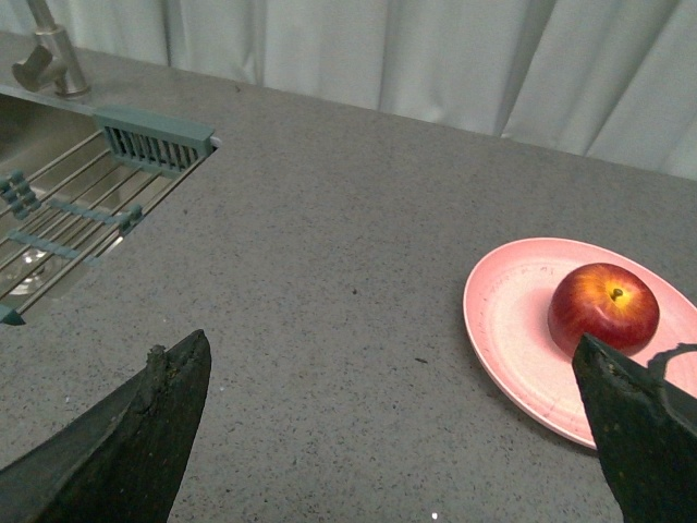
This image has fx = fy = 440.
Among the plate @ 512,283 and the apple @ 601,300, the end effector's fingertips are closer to the apple.
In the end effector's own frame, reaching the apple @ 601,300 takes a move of 18.9 cm right, 12.4 cm down and 20.1 cm forward.
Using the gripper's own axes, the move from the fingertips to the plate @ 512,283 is 15.5 cm right, 16.4 cm down and 29.0 cm forward.
